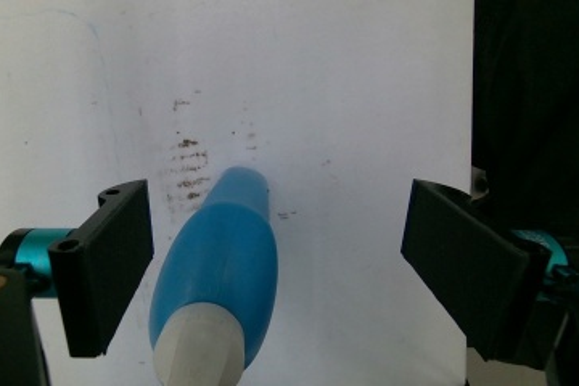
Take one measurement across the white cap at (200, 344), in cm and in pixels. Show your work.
Actual size ≈ 3.2 cm
Edge pixels: (156, 344), (243, 344)
Apparent size = 243 − 156 = 87 px
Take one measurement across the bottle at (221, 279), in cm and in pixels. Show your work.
Actual size ≈ 5.1 cm
Edge pixels: (163, 268), (275, 290)
Apparent size = √((275 − 163)² + (290 − 268)²) = 114 px
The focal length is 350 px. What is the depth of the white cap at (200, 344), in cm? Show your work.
Depth = focal length × actual size / apparent size = 350 × 3.2 / 87 = 12.9 cm
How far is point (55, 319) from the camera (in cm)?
33.3
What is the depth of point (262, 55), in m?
0.285
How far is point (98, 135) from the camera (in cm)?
30.0
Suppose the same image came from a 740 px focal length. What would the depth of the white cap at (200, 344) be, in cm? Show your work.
Depth = focal length × actual size / apparent size = 740 × 3.2 / 87 = 27.2 cm
